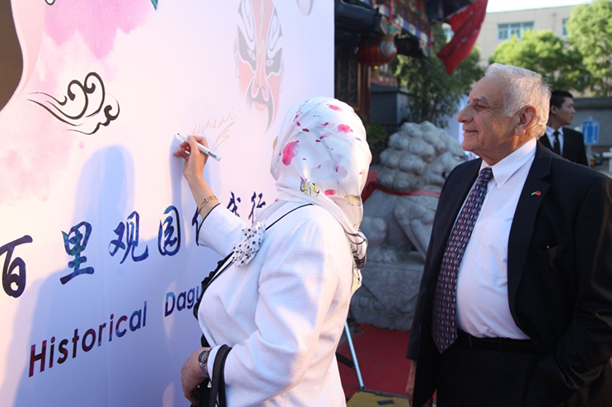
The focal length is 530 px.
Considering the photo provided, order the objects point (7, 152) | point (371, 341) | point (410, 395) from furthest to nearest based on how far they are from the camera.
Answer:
point (371, 341) → point (410, 395) → point (7, 152)

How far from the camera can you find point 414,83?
11.4m

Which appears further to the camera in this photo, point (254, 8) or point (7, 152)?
point (254, 8)

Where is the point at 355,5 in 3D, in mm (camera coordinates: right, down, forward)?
(623, -2501, 6620)

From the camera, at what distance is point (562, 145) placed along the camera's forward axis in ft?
14.1

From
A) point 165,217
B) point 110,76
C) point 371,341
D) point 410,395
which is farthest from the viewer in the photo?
point 371,341

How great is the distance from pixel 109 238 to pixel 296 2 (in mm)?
1400

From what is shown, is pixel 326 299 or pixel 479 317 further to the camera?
pixel 479 317

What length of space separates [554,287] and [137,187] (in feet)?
3.97

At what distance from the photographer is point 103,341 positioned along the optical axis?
136 centimetres

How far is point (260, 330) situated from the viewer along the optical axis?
1.12 metres

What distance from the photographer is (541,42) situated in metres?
27.6

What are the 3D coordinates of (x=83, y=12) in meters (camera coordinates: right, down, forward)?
(-0.53, -0.46, 1.26)

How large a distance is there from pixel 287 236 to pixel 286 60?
124 cm

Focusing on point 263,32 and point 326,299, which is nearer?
point 326,299

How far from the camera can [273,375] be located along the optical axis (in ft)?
3.67

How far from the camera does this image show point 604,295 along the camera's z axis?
4.72 feet

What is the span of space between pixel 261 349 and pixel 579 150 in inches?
160

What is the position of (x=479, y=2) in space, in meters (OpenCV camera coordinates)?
(3.26, -3.78, 9.85)

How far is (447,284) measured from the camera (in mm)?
1707

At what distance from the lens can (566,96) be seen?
4.20m

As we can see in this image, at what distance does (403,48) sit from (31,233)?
10132mm

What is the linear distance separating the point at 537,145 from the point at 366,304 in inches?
109
